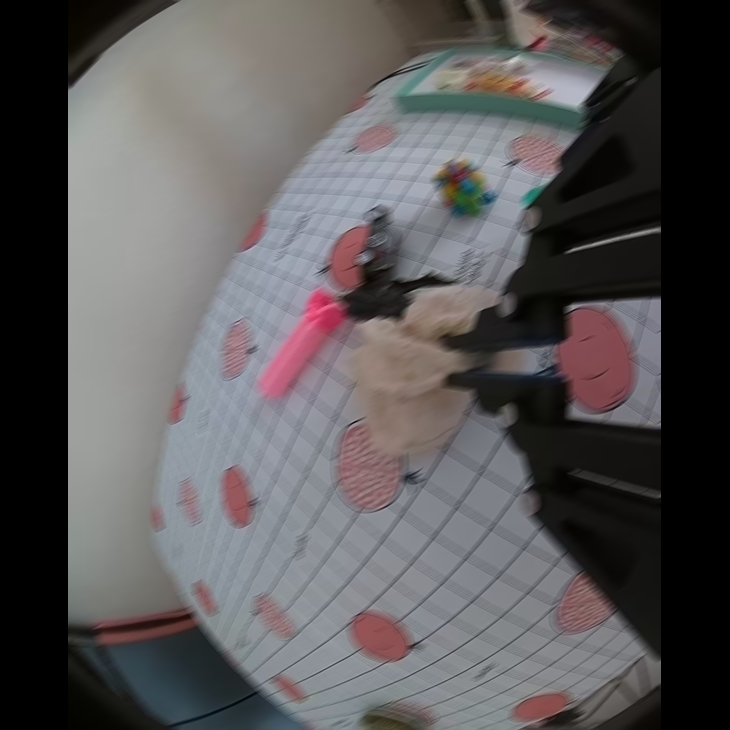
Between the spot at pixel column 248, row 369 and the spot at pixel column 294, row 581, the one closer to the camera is the spot at pixel column 294, row 581.
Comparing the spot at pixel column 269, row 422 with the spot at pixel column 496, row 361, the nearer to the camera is the spot at pixel column 496, row 361.
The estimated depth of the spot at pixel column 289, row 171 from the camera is thirty-five centimetres.
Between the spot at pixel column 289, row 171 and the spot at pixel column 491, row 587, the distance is fifty-five centimetres.
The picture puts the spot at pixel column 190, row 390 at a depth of thirty centimetres.
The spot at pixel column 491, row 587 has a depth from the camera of twelve centimetres.
